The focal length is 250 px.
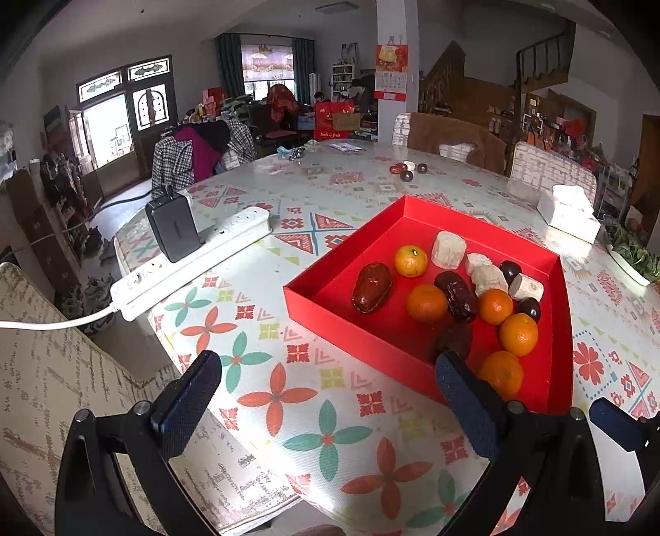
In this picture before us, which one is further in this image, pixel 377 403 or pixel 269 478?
pixel 269 478

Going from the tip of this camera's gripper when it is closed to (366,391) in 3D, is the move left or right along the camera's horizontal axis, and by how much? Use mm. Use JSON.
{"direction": "right", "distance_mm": 26}

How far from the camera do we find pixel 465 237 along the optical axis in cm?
30.2

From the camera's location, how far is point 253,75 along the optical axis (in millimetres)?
4238

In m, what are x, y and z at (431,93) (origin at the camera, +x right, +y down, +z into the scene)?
(1.492, -2.690, 2.745)

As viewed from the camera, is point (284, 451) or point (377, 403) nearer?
point (284, 451)

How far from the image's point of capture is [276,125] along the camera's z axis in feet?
10.193

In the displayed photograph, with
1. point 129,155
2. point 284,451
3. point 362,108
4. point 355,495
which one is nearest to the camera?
point 355,495

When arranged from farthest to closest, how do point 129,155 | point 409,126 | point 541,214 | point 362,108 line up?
1. point 129,155
2. point 362,108
3. point 409,126
4. point 541,214

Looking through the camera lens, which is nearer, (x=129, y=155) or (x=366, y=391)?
(x=366, y=391)

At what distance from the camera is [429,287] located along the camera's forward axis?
7.68 inches

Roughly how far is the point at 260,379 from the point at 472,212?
1.324ft

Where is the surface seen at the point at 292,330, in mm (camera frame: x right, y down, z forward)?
(-30, 44, 205)

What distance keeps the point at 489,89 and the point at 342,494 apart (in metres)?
4.678

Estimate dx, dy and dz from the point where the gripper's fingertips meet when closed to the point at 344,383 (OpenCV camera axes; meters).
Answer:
(0.011, 0.039, 0.037)

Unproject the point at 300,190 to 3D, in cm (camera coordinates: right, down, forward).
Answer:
(-5.2, -15.9, 44.2)

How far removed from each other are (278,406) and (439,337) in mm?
123

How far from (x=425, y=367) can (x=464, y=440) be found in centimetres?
6.4

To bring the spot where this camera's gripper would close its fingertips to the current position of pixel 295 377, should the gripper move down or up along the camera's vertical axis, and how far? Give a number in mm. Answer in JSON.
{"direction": "down", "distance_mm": 37}

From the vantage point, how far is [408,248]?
0.770 feet

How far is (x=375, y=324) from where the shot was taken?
0.665 feet

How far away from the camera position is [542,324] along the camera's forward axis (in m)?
0.186

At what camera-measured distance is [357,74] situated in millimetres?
4883

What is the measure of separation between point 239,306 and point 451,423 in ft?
0.668

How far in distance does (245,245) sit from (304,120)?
3676 mm

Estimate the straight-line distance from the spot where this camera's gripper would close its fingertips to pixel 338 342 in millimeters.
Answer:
56

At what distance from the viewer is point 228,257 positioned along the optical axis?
0.943 ft
